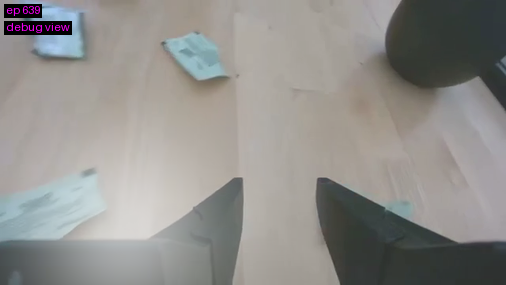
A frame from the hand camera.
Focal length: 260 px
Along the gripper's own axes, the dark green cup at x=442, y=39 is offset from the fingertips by 14.8 cm right, 6.3 cm up and 13.5 cm forward.
